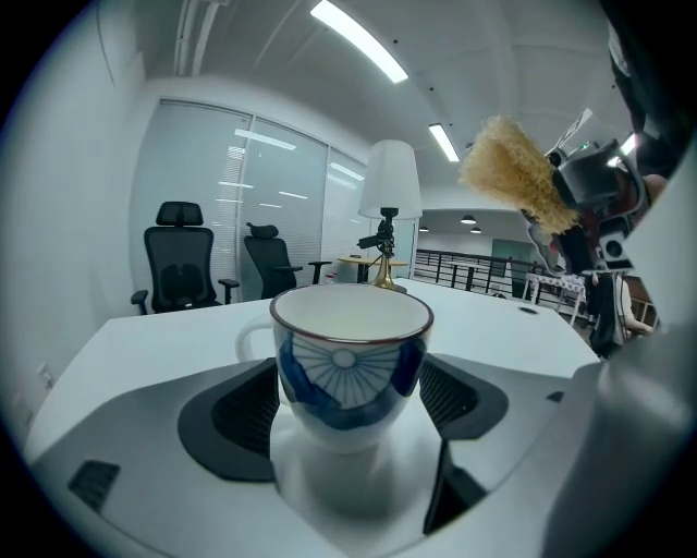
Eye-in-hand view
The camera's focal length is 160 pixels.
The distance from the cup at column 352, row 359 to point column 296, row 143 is eight feet.
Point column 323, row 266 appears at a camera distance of eight feet.
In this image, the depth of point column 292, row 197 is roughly six feet.
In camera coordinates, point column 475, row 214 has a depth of fourteen feet.
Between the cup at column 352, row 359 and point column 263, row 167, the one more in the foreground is the cup at column 352, row 359.
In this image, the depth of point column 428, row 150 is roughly ten feet.
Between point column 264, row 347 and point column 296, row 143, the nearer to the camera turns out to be point column 264, row 347.
